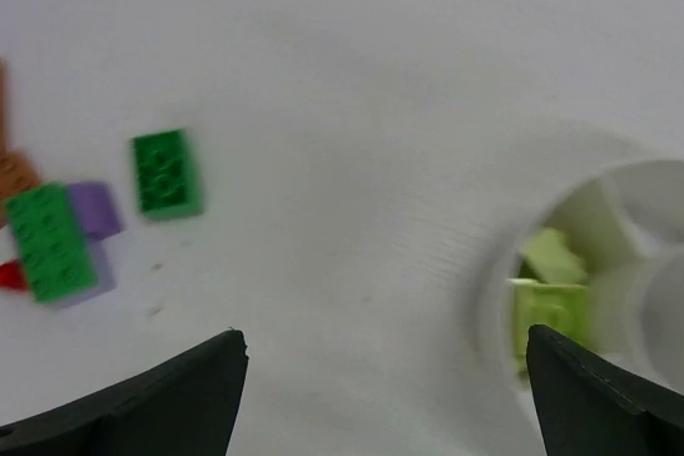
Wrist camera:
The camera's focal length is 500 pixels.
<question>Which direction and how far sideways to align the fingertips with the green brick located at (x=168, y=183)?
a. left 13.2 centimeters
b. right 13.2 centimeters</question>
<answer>a</answer>
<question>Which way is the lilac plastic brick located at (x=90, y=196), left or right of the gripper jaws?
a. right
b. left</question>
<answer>b</answer>
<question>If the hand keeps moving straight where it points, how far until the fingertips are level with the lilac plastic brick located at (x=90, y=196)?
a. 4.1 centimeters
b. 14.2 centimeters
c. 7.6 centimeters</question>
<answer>b</answer>
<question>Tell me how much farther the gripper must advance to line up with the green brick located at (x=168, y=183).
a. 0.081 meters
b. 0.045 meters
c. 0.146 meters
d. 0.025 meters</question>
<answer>c</answer>
